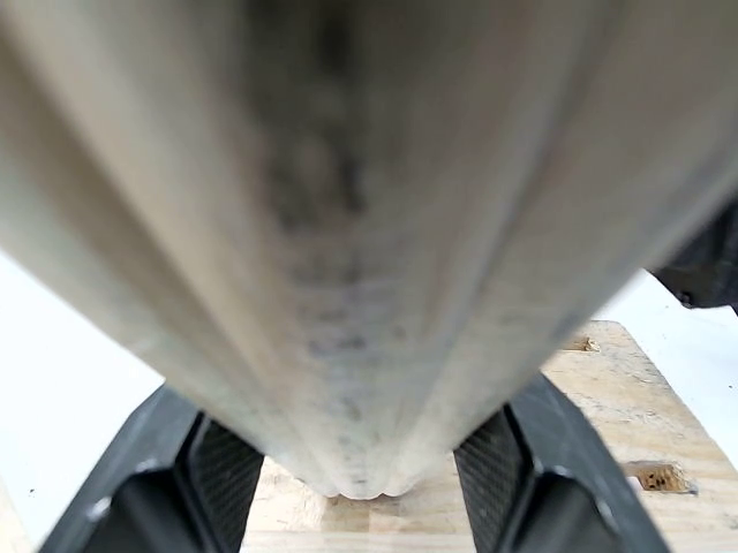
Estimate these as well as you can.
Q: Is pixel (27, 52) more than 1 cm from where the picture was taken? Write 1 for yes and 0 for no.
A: 1
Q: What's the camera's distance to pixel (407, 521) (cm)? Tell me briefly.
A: The camera depth at pixel (407, 521) is 10.2 cm.
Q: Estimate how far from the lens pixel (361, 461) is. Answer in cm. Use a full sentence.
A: Seen from the camera, pixel (361, 461) lies at a depth of 7.2 cm.
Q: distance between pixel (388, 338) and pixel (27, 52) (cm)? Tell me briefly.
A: The distance separating pixel (388, 338) and pixel (27, 52) is roughly 3.9 cm.
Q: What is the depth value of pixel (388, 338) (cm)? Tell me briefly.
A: The distance from the camera to pixel (388, 338) is 4.2 cm.
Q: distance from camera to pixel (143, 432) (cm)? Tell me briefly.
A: The camera sees pixel (143, 432) at a depth of 5.9 cm.
